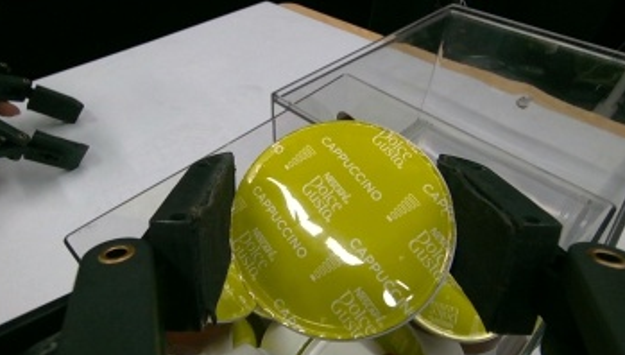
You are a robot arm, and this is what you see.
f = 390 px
> Camera-to-yellow capsule near (342,225) range? Answer in a sentence.
The photo places the yellow capsule near (342,225) at a depth of 8.5 cm.
> distance camera pixel (162,95)
Tell me briefly.
The depth at pixel (162,95) is 39.6 cm.
